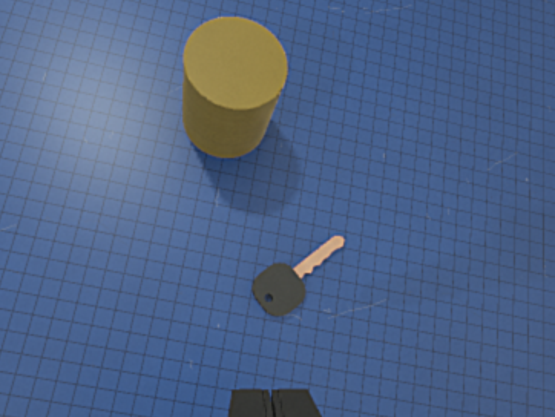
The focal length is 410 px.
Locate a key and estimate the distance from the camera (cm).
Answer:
[288,281], 19.0 cm

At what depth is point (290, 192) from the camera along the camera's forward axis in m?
0.209

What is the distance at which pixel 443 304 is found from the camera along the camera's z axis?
0.208 metres

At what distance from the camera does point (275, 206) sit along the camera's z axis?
0.204 meters

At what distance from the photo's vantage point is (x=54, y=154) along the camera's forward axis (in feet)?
0.613

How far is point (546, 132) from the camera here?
0.850ft

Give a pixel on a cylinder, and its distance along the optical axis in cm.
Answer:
[230,85], 17.0 cm

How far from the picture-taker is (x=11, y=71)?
0.195 metres

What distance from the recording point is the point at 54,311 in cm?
16.3
